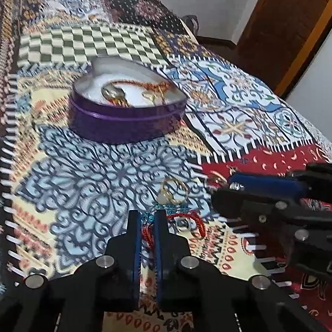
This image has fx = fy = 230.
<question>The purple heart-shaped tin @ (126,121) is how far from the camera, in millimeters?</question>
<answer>161 millimeters</answer>
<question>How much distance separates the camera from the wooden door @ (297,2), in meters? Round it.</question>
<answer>1.26 meters</answer>
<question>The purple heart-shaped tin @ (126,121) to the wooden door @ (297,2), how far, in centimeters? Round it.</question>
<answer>203 centimeters</answer>
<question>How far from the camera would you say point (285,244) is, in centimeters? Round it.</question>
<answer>10 centimeters</answer>
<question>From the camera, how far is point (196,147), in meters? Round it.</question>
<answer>0.20 meters</answer>
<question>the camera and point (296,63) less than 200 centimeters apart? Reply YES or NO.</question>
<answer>YES</answer>
